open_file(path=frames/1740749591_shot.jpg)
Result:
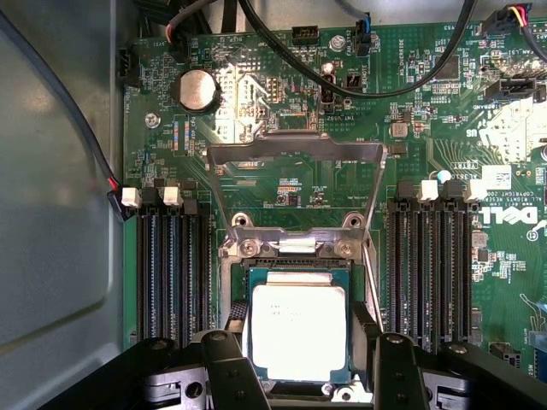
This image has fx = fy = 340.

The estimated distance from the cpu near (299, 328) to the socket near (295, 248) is 1.4 inches.
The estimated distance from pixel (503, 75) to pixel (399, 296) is 4.6 inches.
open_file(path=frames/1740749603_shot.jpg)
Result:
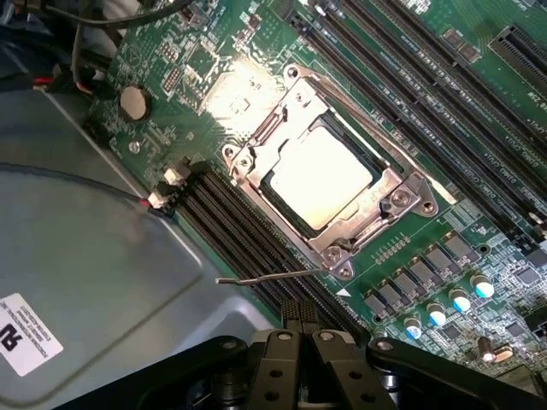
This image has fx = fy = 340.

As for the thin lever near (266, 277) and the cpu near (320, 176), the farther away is the thin lever.
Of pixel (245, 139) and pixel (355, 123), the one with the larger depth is pixel (245, 139).
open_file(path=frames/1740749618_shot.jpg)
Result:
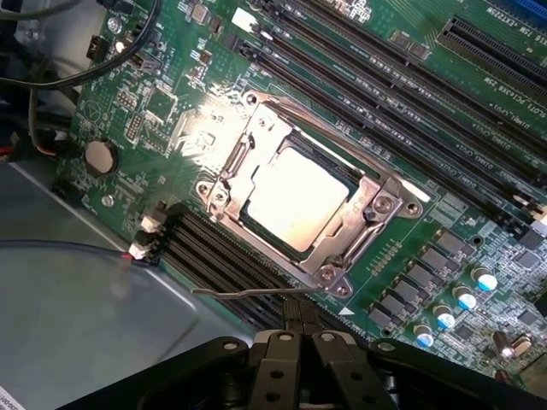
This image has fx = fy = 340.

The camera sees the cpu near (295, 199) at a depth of 6.6 inches.
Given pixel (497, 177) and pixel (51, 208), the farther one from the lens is pixel (51, 208).
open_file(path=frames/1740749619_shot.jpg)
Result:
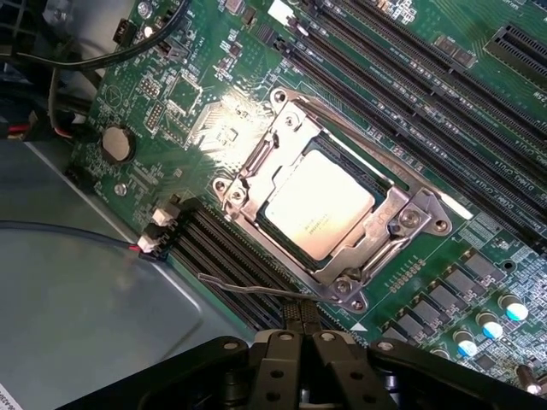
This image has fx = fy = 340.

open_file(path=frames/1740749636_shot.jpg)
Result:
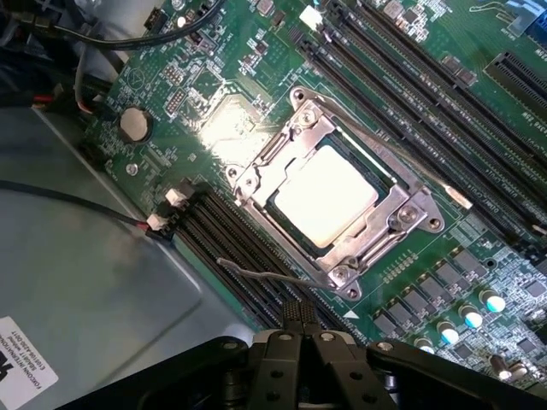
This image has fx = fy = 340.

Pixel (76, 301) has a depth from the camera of 5.7 inches.
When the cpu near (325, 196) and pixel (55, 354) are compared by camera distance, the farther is the cpu near (325, 196).
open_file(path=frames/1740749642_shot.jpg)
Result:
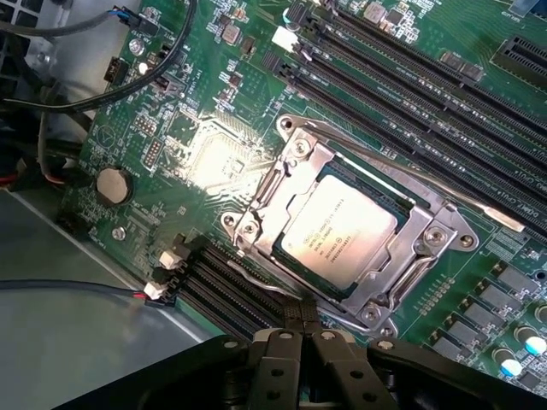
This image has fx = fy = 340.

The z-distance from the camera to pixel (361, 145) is 5.7 inches.
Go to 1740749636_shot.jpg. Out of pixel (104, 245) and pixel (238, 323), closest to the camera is pixel (104, 245).
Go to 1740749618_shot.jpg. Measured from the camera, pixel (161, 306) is 7.7 inches away.
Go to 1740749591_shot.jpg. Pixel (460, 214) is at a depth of 6.2 inches.
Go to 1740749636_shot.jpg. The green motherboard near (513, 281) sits 6.3 inches from the camera.
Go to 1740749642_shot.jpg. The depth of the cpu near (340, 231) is 5.8 inches.
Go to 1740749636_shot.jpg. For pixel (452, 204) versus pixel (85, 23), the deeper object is pixel (85, 23).
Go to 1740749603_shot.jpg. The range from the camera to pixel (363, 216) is 6.7 inches.
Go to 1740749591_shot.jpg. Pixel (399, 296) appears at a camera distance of 6.4 inches.
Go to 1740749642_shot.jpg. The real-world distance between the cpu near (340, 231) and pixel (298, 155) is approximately 1.5 inches.
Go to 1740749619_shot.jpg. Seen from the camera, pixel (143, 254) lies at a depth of 7.7 inches.
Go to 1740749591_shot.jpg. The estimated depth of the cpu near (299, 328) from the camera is 5.9 inches.
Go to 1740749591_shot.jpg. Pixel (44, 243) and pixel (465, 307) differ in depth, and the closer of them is pixel (44, 243).
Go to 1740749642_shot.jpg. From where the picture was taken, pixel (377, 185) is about 5.6 inches away.
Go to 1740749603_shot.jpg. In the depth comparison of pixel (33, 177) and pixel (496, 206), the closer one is pixel (496, 206).
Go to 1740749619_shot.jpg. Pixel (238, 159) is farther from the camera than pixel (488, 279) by 1.2 inches.
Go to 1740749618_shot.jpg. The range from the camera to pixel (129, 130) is 7.8 inches.
